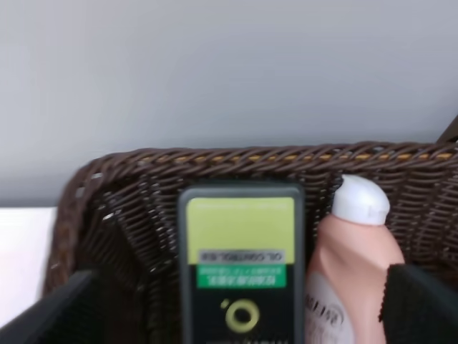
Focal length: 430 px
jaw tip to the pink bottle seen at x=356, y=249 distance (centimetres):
11.9
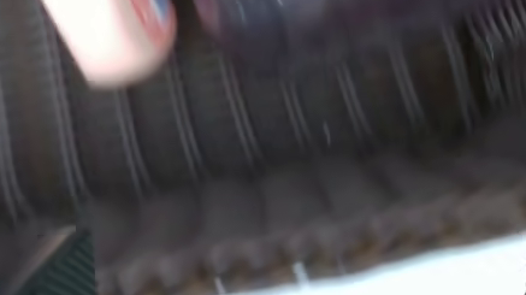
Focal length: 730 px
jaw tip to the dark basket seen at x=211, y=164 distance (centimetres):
15.7
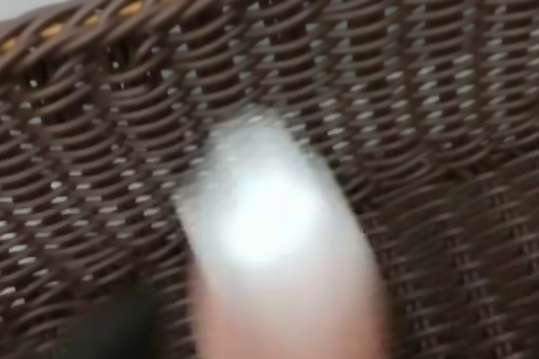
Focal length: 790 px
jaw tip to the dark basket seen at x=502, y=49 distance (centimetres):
13.5
